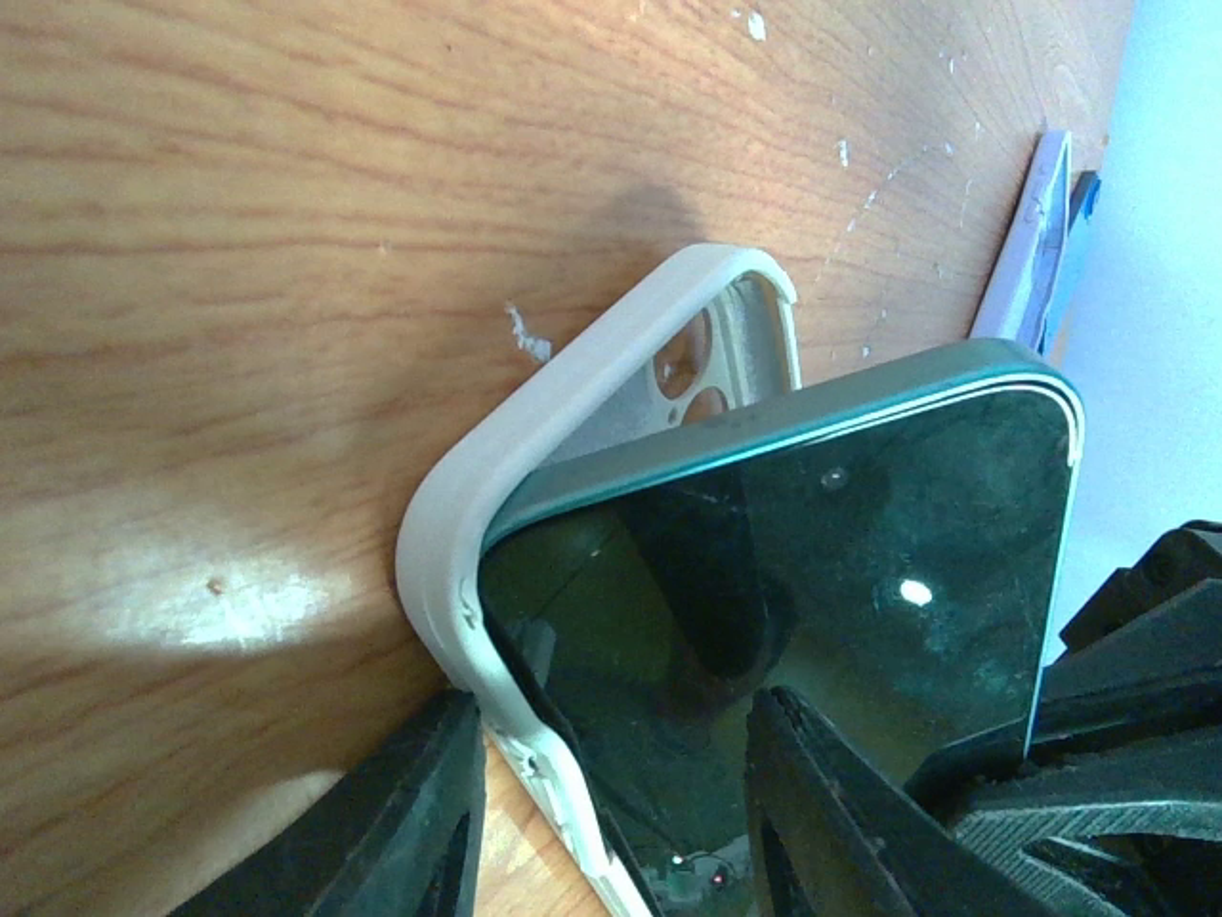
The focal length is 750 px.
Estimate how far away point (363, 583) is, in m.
0.081
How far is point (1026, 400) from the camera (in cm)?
8.1
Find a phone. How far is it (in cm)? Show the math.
Location: (842, 543)
Edge pixels: (538, 722), (1057, 566)
Apparent span = √((1057 - 538)² + (722 - 566)²) = 542 px
Actual span ≈ 6.9 cm
Distance from the camera = focal length × actual span / apparent span = 750 × 6.9 / 542 = 9.5 cm
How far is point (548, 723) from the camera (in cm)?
9.5
